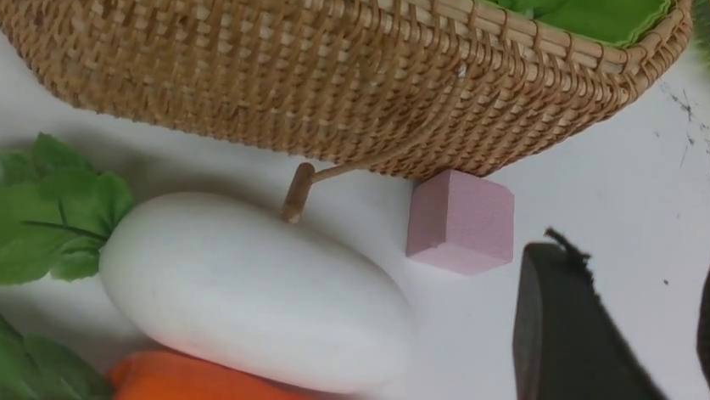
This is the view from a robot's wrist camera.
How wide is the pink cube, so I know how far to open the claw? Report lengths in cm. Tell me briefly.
To fit around the pink cube, the fingers should spread 4.8 cm.
